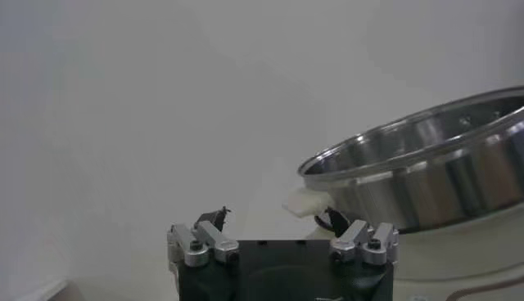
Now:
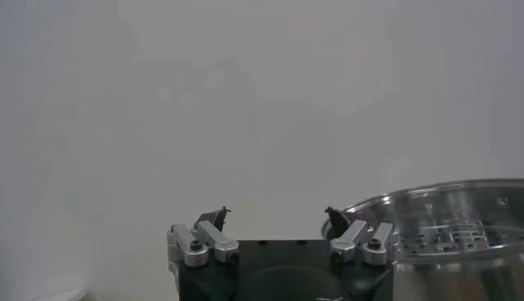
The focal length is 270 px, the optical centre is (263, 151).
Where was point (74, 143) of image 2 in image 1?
[27, 127]
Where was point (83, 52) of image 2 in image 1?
[18, 24]
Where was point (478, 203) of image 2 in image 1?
[445, 127]
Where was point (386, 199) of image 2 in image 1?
[360, 139]
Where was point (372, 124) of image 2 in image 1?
[339, 73]
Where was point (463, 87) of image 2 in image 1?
[423, 27]
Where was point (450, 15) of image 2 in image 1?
out of view
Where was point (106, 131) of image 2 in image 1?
[61, 110]
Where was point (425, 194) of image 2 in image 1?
[396, 128]
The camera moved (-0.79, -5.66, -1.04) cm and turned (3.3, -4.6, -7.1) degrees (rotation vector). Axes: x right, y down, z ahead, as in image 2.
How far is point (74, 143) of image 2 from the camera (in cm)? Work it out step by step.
In image 1: (27, 127)
Lens distortion: small
Without the rotation = (27, 127) rotated by (-3.3, 4.6, 7.1) degrees = (67, 118)
Parallax in y = 118 − 143 = -25 px
Pixels from centre = 118 − 151 = -33 px
Depth = (focal length × move down − pixels from centre × move ahead) / parallax = (270 × (-5.66) − (-33) × (-1.04)) / (-25) = (-1528.2 − 34.32) / (-25) = -1562.52 / (-25) = 62.5 cm
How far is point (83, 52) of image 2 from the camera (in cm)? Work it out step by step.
In image 1: (18, 24)
Lens distortion: small
Without the rotation = (18, 24) rotated by (-3.3, 4.6, 7.1) degrees = (75, 24)
Parallax in y = 24 − 52 = -28 px
Pixels from centre = 24 − 151 = -127 px
Depth = (focal length × move down − pixels from centre × move ahead) / parallax = (270 × (-5.66) − (-127) × (-1.04)) / (-28) = (-1528.2 − 132.08) / (-28) = -1660.28 / (-28) = 59.3 cm
